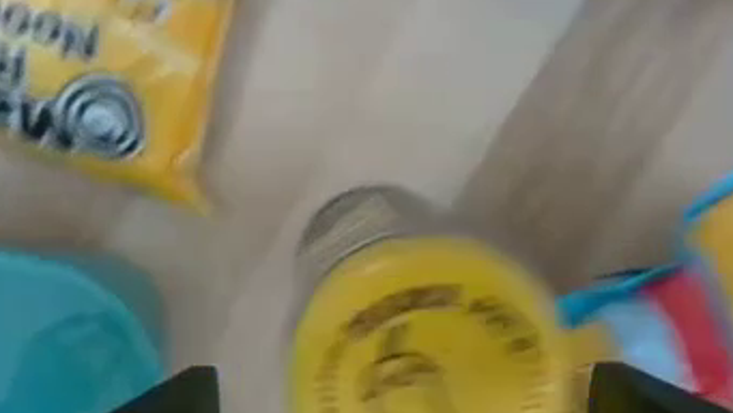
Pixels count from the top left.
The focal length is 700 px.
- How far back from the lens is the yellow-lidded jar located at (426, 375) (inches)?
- Approx. 4.4in.
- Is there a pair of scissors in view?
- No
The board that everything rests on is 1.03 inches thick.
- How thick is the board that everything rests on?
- The board is 1.03 inches thick.
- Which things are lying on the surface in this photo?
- Yellow packet, teal round object, yellow-lidded container, multicoloured package
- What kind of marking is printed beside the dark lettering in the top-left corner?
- Concentric rings or a swirl
